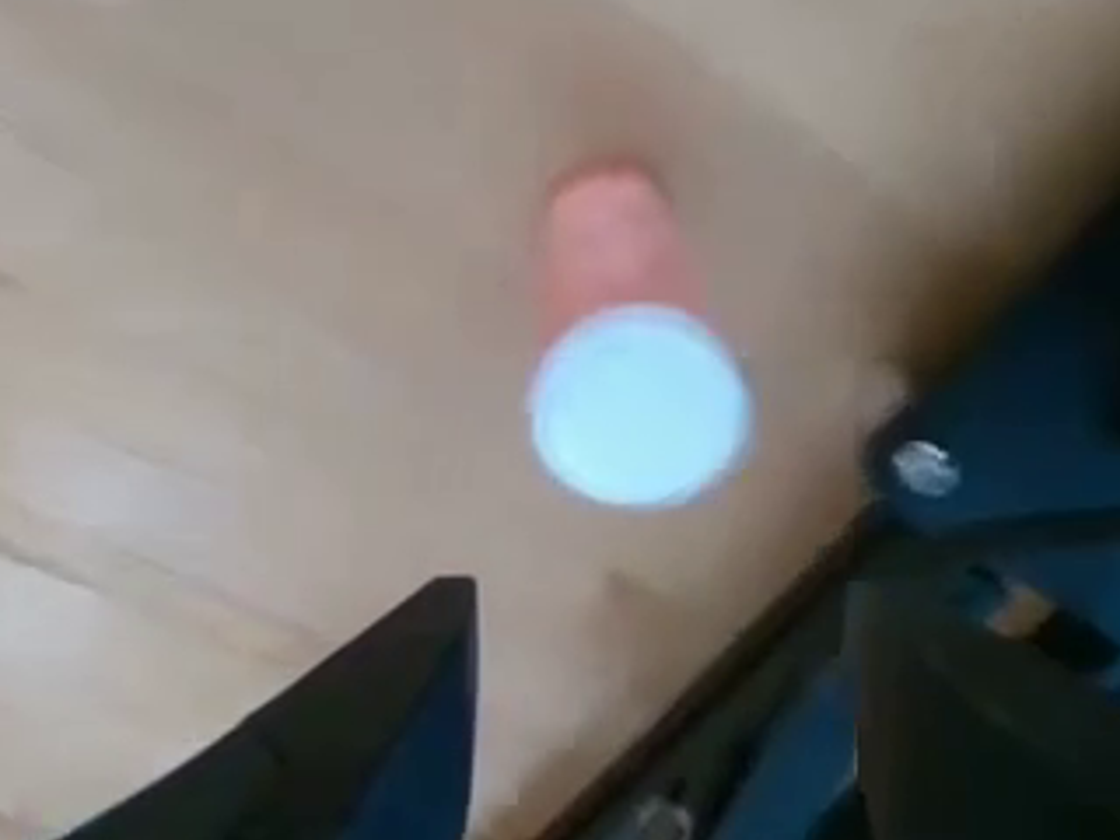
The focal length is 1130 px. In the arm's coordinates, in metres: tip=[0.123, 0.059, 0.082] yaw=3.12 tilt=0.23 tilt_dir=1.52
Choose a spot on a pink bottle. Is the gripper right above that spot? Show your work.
Pink bottle: at (628, 355)
Where the gripper would land: (660, 418)
Gap right in the picture: about -0.004 m
Gap up in the picture: about 0.009 m
Picture right, in the arm's axes = (cos(yaw), sin(yaw)) = (cos(3.12), sin(3.12)) = (-1.000, 0.022)
Picture up, in the arm's axes = (-sin(yaw), cos(yaw)) = (-0.022, -1.000)
Move = gap right * picture right + gap up * picture up = -0.004 * (-1.000, 0.022) + 0.009 * (-0.022, -1.000) = (0.004, -0.009) m
New position = tip + move = (0.123, 0.059) + (0.004, -0.009) = (0.127, 0.050) m
Length of the move = sqrt(0.004^2 + (-0.009)^2) = 0.010 m
Lined up (within 0.02 m)? 0.010 < 0.02, so yes
